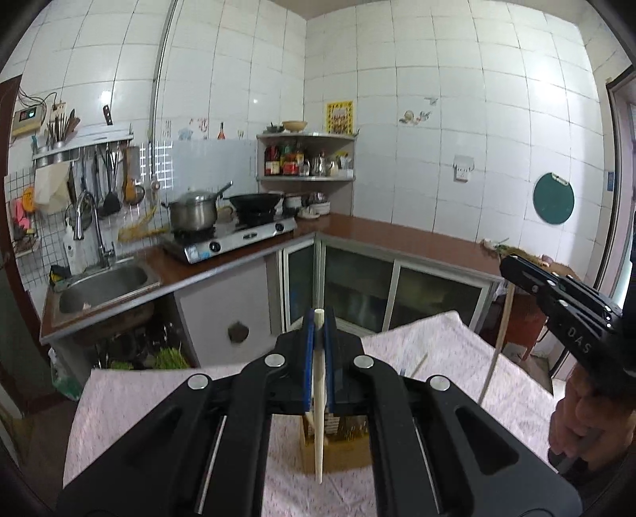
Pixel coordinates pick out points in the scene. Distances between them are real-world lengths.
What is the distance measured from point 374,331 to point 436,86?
175.9 centimetres

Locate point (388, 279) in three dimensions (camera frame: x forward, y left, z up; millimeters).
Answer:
(1345, -398, -139)

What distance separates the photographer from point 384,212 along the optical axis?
6.028ft

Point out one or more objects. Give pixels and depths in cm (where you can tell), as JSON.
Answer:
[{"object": "cream chopstick", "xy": [318, 437]}, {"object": "sink", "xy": [103, 286]}, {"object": "corner shelf", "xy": [306, 158], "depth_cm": 191.7}, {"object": "cardboard utensil box", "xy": [338, 457], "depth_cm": 24.7}, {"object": "pink patterned cloth", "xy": [437, 350], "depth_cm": 55.3}, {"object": "brown counter", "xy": [397, 235], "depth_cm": 153.7}]

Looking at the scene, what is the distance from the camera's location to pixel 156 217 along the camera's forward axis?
3.948 feet

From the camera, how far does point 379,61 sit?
1445 millimetres

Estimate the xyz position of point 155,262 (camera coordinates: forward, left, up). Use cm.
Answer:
(100.3, 78.6, -3.7)

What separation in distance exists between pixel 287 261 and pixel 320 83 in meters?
1.612

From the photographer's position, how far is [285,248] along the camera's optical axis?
4.380ft

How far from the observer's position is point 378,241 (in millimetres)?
1385

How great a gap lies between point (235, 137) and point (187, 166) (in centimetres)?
42.6

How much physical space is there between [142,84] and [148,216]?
79.4 centimetres

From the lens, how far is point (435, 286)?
1197 millimetres

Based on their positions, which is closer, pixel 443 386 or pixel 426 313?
pixel 443 386

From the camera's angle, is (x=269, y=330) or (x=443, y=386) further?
(x=269, y=330)

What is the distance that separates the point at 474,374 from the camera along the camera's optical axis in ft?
1.489

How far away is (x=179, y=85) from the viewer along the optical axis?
1.045m

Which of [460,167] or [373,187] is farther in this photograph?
[373,187]
